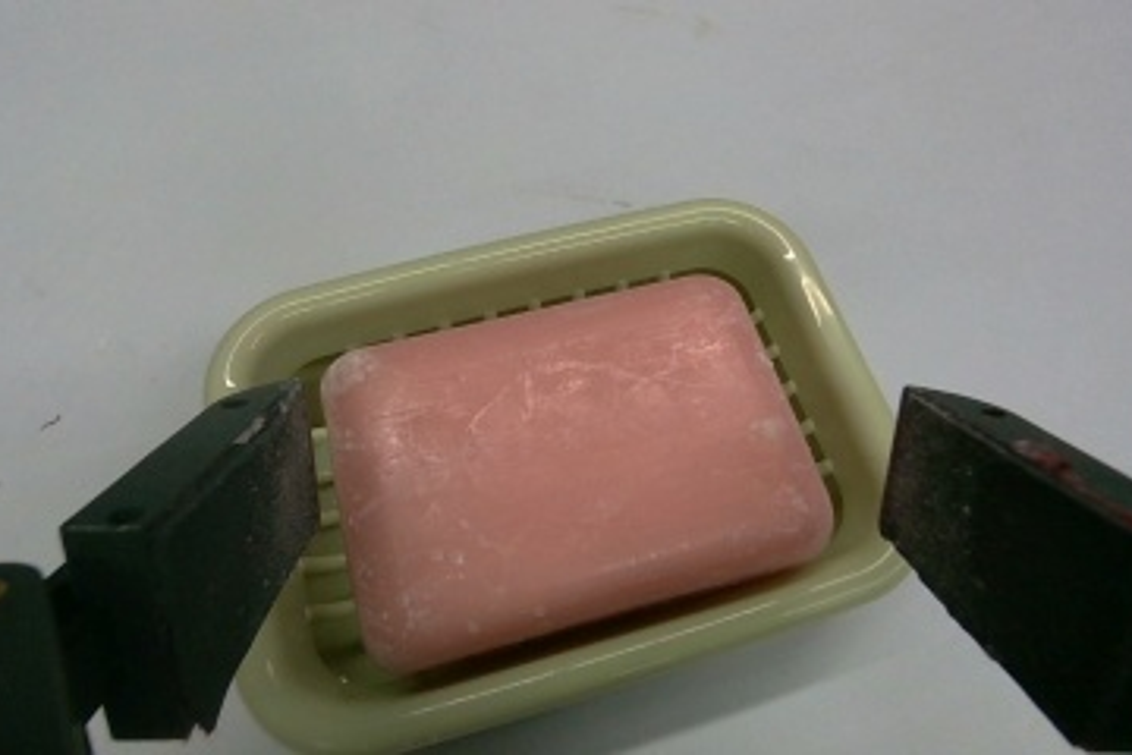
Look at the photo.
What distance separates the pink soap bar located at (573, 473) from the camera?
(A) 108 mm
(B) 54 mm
A
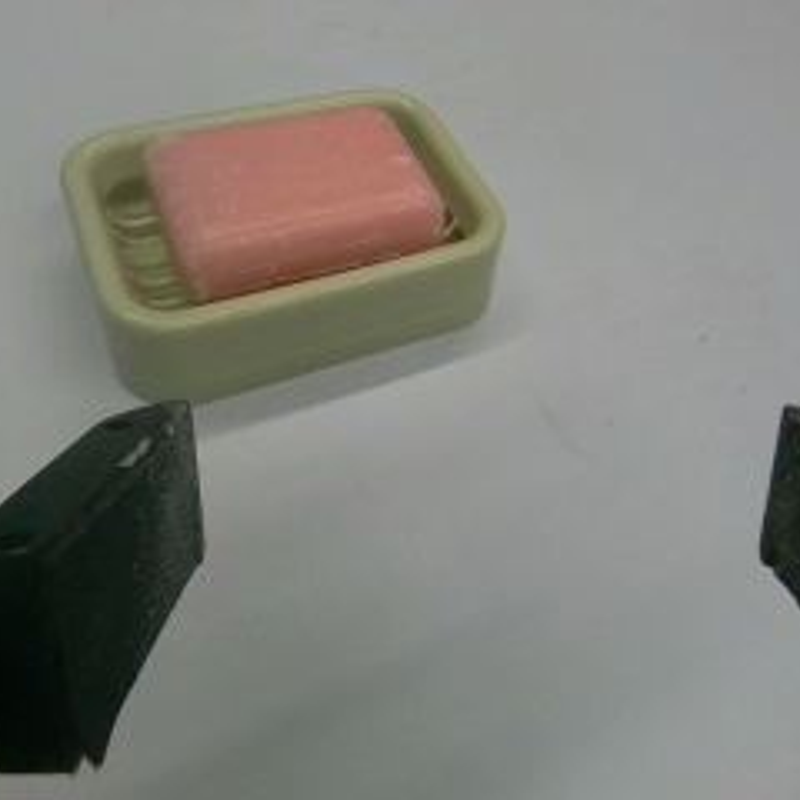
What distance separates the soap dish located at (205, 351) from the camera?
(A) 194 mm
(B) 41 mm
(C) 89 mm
A
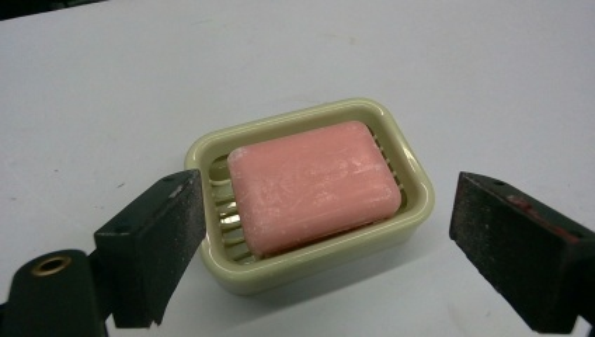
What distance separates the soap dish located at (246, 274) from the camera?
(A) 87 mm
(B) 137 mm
B
